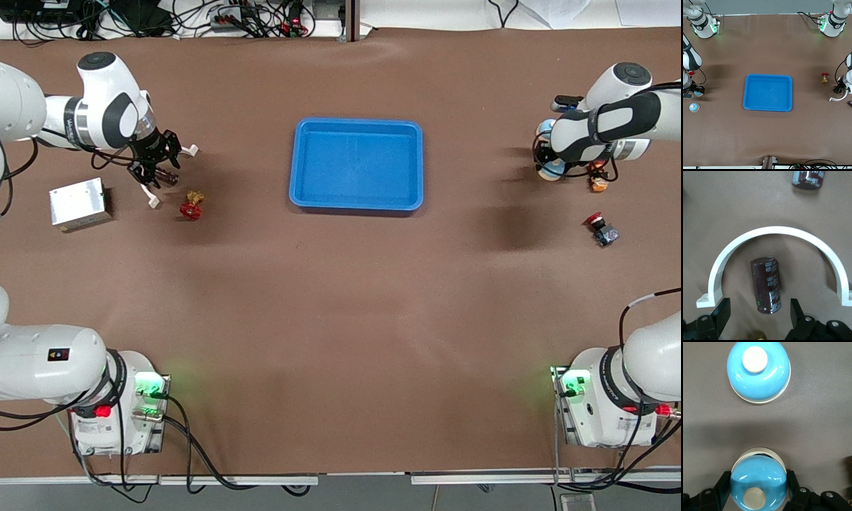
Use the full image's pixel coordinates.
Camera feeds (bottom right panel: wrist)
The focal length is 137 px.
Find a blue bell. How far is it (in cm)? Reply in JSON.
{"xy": [759, 487], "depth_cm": 12.0}
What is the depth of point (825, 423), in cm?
14.8
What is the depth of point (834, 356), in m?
0.141
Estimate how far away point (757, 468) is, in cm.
12.5
